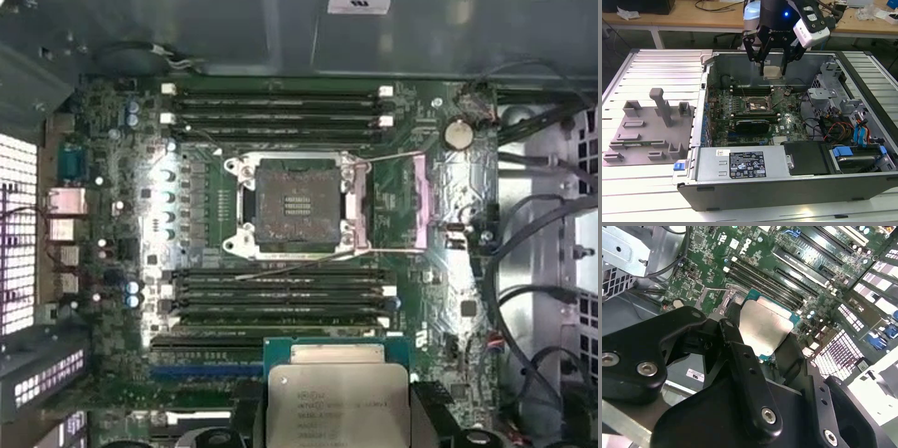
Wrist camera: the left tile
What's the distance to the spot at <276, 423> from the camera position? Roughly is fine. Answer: Close to 15 centimetres.
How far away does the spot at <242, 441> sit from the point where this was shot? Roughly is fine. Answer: Estimated at 11 centimetres.
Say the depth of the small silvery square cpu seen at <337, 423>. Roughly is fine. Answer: 15 centimetres or so.
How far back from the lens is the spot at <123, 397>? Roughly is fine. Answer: Roughly 30 centimetres from the viewpoint.
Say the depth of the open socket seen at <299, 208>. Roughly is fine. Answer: Approximately 35 centimetres.
